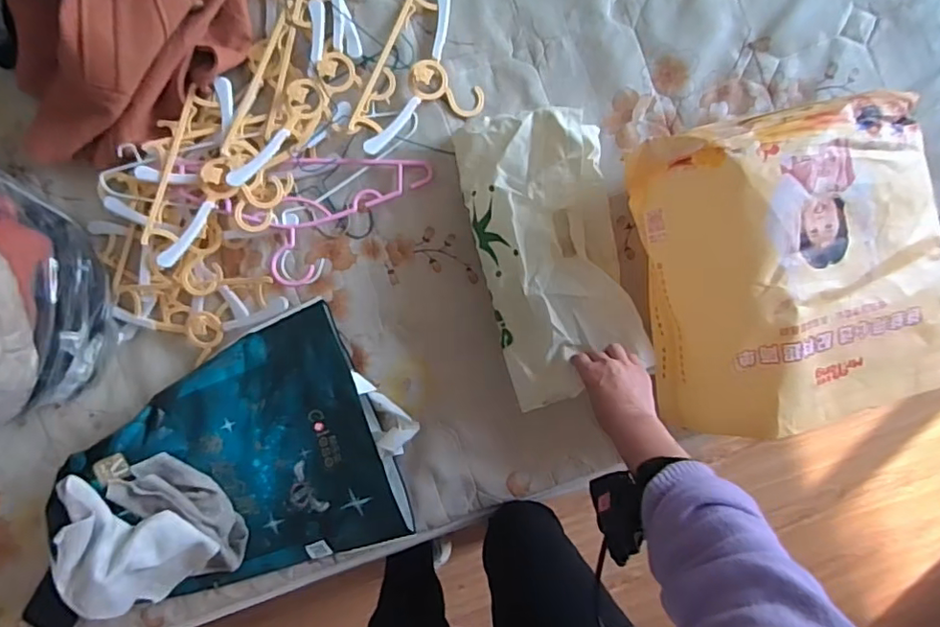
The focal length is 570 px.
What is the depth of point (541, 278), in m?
0.730
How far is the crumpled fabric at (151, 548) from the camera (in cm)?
78.1
